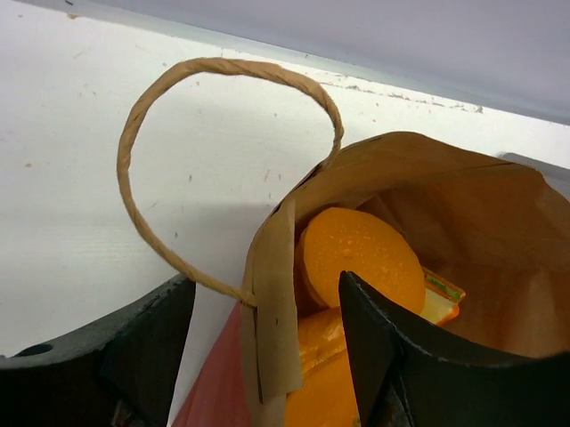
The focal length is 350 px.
**Question:** Imagine arms parked at each side of the frame. Which arm, right or left, would need to stretch less to reach the bag at [482, 220]?
**Answer:** right

**Question:** Which image half, left or right, should the arm drop a lid in so it is on the other side from the part of the bag at [482, 220]?
**Answer:** left

